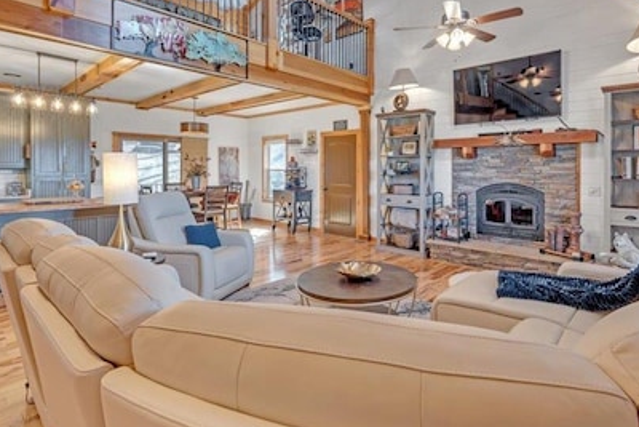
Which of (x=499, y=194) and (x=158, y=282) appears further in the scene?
(x=499, y=194)

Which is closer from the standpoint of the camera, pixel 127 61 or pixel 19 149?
pixel 127 61

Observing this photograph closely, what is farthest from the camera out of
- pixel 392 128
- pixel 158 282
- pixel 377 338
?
pixel 392 128

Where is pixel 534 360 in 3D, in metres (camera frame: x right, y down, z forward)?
(0.37, 0.24, 0.63)

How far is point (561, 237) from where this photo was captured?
4009mm

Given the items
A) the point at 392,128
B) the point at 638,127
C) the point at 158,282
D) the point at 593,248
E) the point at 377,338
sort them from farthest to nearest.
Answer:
the point at 392,128
the point at 593,248
the point at 638,127
the point at 158,282
the point at 377,338

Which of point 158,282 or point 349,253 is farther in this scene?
point 349,253

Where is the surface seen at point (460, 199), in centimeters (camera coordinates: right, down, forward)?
(197, -21, 503)

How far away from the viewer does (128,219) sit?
3714 millimetres

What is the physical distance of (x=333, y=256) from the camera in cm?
546

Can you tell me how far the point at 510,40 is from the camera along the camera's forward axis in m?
4.35

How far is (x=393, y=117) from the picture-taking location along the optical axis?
5.45 meters

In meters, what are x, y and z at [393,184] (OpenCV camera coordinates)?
(1.16, -0.46, 5.62)

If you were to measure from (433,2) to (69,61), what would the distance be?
15.9 feet

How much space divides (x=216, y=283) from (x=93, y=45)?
7.24 ft

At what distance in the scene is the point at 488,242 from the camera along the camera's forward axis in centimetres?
474

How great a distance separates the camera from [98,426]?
3.18 ft

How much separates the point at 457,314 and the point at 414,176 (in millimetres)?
3545

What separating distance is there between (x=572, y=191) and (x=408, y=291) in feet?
9.39

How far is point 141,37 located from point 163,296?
3.14 metres

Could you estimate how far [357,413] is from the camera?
2.20ft

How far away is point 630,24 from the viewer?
11.4ft

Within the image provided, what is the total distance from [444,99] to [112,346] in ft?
16.8
